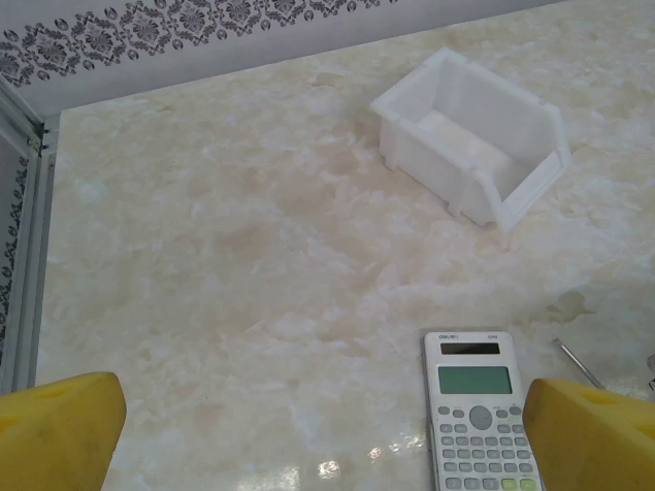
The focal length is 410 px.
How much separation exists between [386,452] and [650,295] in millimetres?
291

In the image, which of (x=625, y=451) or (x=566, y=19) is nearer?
(x=625, y=451)

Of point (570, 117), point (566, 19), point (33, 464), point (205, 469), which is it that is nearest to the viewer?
point (33, 464)

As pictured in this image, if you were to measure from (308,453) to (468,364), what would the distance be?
0.515 ft

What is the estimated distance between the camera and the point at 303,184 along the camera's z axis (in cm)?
47.1

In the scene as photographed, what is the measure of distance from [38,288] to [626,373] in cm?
58.5

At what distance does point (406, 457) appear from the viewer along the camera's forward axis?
13.17 inches

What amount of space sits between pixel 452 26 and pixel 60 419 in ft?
2.17

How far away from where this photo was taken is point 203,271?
42.6 cm

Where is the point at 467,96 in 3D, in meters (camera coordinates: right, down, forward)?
(0.157, -0.167, 0.457)

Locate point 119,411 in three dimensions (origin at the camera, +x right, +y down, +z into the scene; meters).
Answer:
(-0.048, 0.038, 0.092)

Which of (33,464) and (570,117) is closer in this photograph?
(33,464)

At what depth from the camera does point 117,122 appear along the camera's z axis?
0.54m

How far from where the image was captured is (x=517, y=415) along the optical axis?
0.33 m

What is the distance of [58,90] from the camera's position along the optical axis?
0.54 m

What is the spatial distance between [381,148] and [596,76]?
0.31 meters

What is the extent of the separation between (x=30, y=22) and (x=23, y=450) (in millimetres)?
588

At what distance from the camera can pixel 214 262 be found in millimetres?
430

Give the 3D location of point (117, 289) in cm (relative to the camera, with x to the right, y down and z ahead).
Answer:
(-22.2, 4.6, 42.2)

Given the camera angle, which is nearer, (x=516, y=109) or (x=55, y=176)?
(x=516, y=109)

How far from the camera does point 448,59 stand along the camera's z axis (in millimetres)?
442

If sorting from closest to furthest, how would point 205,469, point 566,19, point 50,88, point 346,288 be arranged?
point 205,469, point 346,288, point 50,88, point 566,19

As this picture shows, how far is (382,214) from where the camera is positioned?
44.6 centimetres
